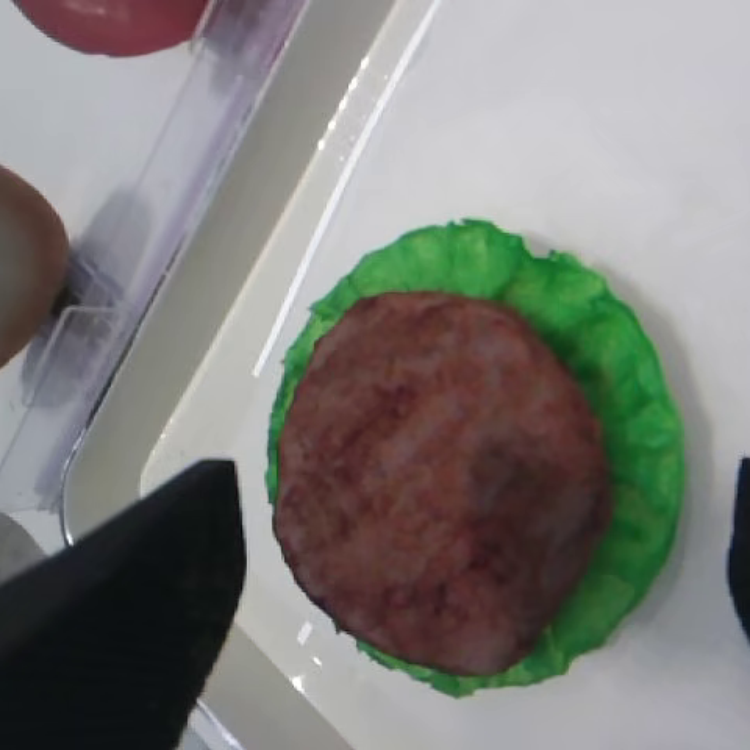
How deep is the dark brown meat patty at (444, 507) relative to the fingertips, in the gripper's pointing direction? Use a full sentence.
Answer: In the gripper's forward direction, the gap from the tips to the dark brown meat patty at (444, 507) measures 4 cm.
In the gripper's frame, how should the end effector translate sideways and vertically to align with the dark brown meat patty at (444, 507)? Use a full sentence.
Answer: To line the gripper up with the dark brown meat patty at (444, 507) in its own frame, it should move 1 cm to the left and 3 cm down.
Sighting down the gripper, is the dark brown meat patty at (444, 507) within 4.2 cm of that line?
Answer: Yes.
